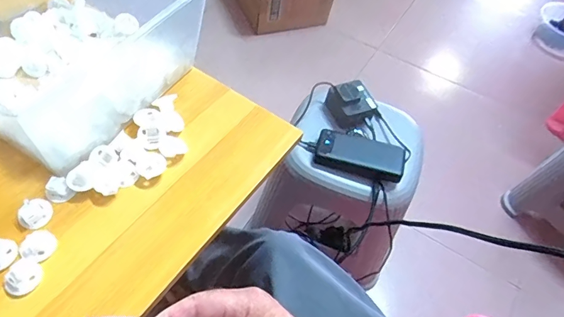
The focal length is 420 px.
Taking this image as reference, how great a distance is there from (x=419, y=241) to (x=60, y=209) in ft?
2.79

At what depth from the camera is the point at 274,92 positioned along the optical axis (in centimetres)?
161.3

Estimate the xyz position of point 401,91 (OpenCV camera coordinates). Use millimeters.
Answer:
(415, -235, 1501)

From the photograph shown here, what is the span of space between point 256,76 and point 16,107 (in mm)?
1128

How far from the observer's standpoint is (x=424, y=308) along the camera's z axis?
41.63 inches

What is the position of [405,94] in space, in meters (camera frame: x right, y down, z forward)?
(0.425, -0.225, 1.494)

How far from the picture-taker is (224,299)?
31.7 cm

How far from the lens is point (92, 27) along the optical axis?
1.932ft

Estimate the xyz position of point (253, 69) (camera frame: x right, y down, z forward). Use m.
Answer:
(-0.105, -0.329, 1.543)

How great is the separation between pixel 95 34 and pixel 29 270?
13.67 inches

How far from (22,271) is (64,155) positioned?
0.417ft

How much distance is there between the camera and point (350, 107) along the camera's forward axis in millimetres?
815

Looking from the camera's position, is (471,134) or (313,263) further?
(471,134)

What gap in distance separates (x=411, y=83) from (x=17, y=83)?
1.23 m

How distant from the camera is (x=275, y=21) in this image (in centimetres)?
141.0

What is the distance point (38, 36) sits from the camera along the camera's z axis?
0.57m

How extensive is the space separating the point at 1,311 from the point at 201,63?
126.2 centimetres

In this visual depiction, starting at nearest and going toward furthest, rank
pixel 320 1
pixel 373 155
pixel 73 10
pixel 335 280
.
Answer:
pixel 335 280
pixel 73 10
pixel 373 155
pixel 320 1

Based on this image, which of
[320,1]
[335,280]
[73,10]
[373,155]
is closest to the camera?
[335,280]

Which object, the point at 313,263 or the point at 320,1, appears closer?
the point at 313,263

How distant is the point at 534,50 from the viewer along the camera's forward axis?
5.392 feet

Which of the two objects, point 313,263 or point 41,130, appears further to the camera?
point 313,263

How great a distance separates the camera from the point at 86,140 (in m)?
0.47
